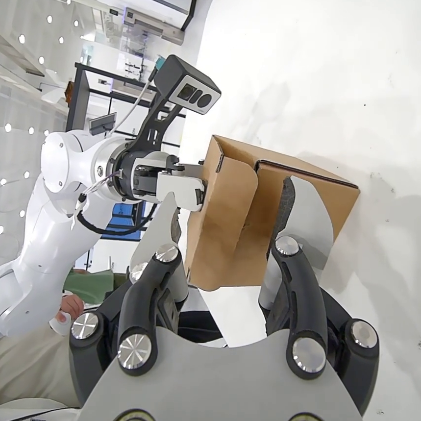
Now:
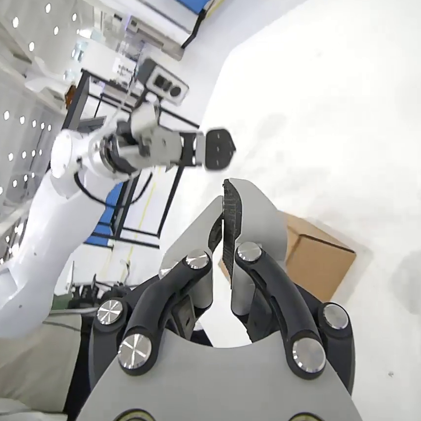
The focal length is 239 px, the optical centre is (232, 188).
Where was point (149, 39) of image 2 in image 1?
[148, 29]
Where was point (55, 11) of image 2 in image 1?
[57, 20]
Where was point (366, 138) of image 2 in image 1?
[356, 26]
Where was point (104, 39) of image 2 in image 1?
[107, 40]
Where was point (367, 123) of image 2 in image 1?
[355, 7]
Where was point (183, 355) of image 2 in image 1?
on the gripper
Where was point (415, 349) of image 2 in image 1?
out of view
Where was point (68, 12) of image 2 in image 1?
[69, 19]
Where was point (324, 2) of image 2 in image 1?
out of view
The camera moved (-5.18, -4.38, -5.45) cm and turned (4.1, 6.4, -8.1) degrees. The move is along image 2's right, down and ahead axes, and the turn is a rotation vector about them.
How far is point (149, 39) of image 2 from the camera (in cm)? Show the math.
In image 1: (148, 29)
Lens distortion: small
With the camera's turn undone = (148, 29) rotated by (-4.1, -6.4, 8.1) degrees = (144, 35)
Shift in x = 144 − 149 = -5 px, too small to triangulate
Depth ≈ 392.8 cm
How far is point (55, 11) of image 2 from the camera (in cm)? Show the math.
In image 1: (57, 20)
Lens distortion: too large to triangulate
Depth ≈ 396.2 cm
